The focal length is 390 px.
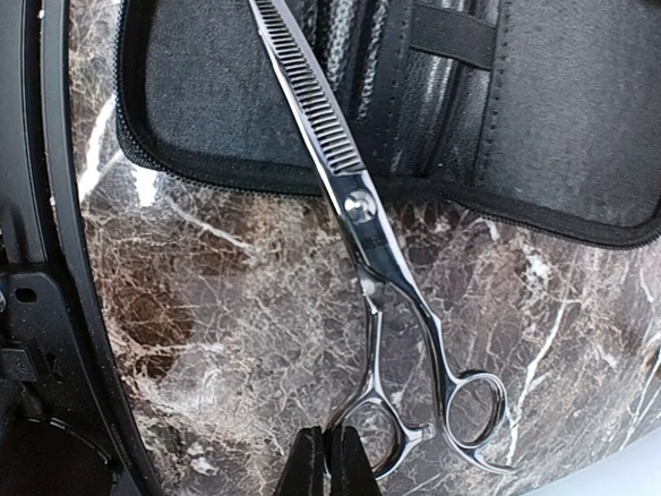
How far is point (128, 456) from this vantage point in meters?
0.16

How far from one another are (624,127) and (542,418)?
19.7 centimetres

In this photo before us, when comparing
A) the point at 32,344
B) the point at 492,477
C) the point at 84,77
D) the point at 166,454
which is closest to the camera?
the point at 84,77

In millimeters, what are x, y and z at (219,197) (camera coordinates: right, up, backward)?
(-39, 18, -131)

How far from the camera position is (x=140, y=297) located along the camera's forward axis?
0.454 ft

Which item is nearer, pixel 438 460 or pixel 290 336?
pixel 290 336

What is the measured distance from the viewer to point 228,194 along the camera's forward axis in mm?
131

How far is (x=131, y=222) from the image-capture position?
0.418 feet

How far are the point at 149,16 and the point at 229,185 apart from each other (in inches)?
2.39

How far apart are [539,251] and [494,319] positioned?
39 millimetres

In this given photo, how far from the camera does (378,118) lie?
12.4cm

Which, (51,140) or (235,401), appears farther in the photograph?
(235,401)

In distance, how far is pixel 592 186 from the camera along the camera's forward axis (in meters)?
0.12

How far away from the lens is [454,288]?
0.16 meters

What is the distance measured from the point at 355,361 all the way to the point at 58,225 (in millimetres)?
136

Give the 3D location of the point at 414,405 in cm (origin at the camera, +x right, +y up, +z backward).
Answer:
(4.4, -8.2, -18.7)

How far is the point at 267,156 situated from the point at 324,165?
0.03 meters

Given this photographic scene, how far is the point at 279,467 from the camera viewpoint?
0.614 feet

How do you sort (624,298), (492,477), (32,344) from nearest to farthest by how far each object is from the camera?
1. (32,344)
2. (624,298)
3. (492,477)

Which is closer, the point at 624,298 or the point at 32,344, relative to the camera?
the point at 32,344

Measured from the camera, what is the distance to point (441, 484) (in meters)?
0.22

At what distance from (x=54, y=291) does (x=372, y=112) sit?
0.452ft

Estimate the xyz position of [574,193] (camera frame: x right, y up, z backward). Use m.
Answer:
(0.091, 0.020, -0.124)
